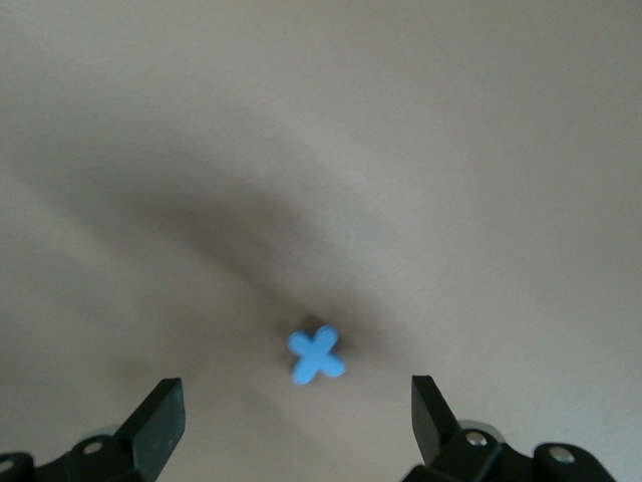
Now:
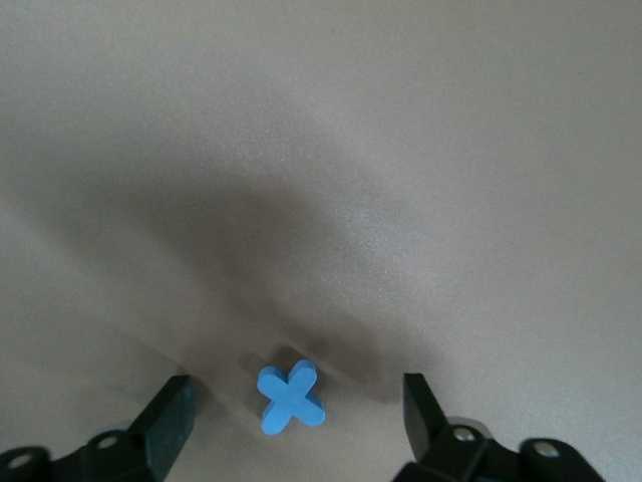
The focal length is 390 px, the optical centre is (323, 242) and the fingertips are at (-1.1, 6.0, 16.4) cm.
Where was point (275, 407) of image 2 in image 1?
[303, 362]
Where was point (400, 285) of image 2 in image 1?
[392, 279]
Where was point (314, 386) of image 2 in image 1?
[335, 345]
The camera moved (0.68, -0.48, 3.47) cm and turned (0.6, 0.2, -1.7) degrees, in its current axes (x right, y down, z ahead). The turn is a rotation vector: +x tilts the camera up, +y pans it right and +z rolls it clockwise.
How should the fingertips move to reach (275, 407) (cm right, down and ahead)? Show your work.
Match in image 1: (303, 362)
Lens distortion: small
With the camera's turn undone = (303, 362) rotated by (-0.6, -0.2, 1.7) degrees = (298, 366)
Parallax in y = 366 − 407 = -41 px
Pixels from centre = 366 − 242 = 124 px
Depth = (focal length × move down − pixels from centre × move ahead) / parallax = (390 × (-0.48) − 124 × 3.47) / (-41) = (-187.2 − 430.28) / (-41) = -617.48 / (-41) = 15.1 cm
Right of the camera = (x − centre x) × depth / focal length = (275 − 323) × 15.1 / 390 = -1.9 cm
Down from the camera = (y − centre y) × depth / focal length = (407 − 242) × 15.1 / 390 = 6.4 cm
Offset = (right, down, depth) − fingertips = (-1.9, 6.4, 15.1) − (-1.1, 6.0, 16.4) = (-0.8, 0.4, -1.3) cm
Would the fingertips close on that exact spot? yes
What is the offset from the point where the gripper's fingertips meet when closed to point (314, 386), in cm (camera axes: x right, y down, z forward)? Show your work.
Match in image 1: (335, 345)
Lens distortion: small
With the camera's turn undone = (335, 345) rotated by (-0.6, -0.2, 1.7) degrees = (331, 350)
Parallax in y = 350 − 386 = -36 px
Pixels from centre = 350 − 242 = 108 px
Depth = (focal length × move down − pixels from centre × move ahead) / parallax = (390 × (-0.48) − 108 × 3.47) / (-36) = (-187.2 − 374.76) / (-36) = -561.96 / (-36) = 15.6 cm
Right of the camera = (x − centre x) × depth / focal length = (314 − 323) × 15.6 / 390 = -0.4 cm
Down from the camera = (y − centre y) × depth / focal length = (386 − 242) × 15.6 / 390 = 5.8 cm
Offset = (right, down, depth) − fingertips = (-0.4, 5.8, 15.6) − (-1.1, 6.0, 16.4) = (0.7, -0.2, -0.8) cm
Would the fingertips close on that exact spot? yes
